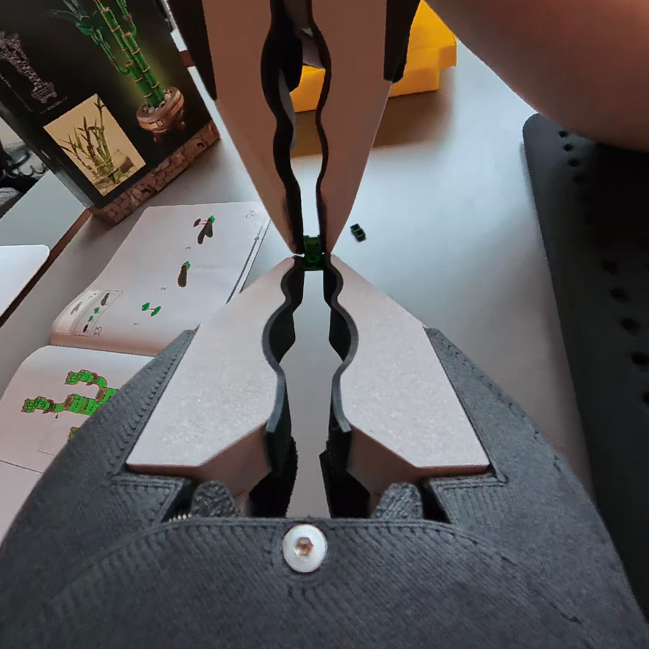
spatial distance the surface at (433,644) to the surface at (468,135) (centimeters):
42.0
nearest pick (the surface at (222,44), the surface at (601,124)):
surface at (222,44)
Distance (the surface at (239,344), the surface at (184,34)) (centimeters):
11.6
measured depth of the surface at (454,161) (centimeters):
35.1
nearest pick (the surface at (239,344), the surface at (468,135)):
surface at (239,344)
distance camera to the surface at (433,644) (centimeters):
4.6
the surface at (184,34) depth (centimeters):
12.1
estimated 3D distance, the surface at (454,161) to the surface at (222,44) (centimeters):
28.9
